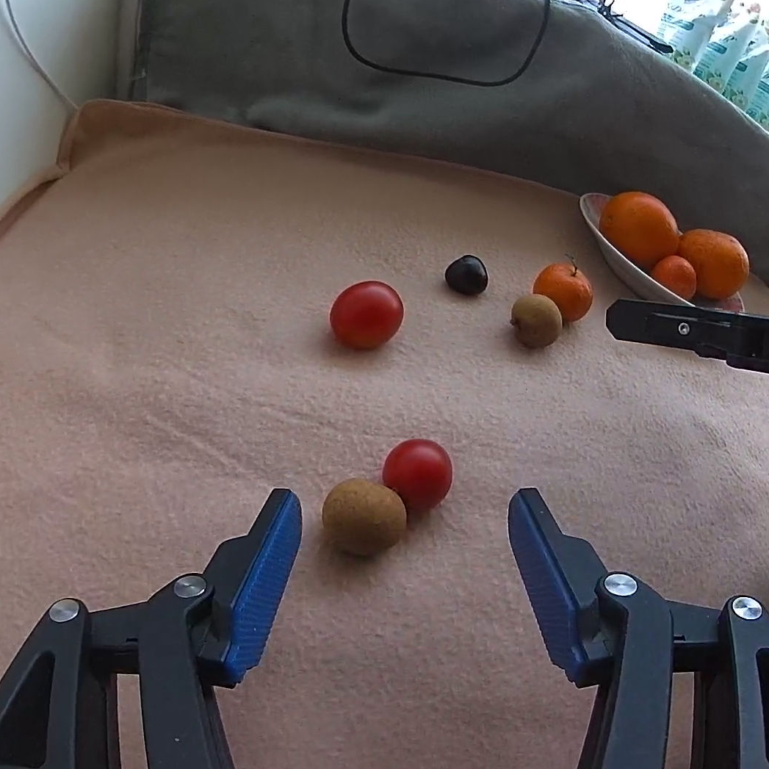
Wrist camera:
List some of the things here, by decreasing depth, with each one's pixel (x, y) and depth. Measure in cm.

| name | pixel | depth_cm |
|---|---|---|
| orange fruit | [639, 225] | 30.0 |
| orange fruit | [720, 262] | 29.8 |
| orange fruit | [675, 273] | 29.6 |
| black round fruit | [467, 275] | 24.8 |
| orange fruit | [563, 283] | 24.5 |
| brown kiwi | [537, 321] | 22.7 |
| red tomato | [366, 315] | 19.5 |
| red tomato | [420, 471] | 14.6 |
| brown kiwi | [360, 517] | 12.7 |

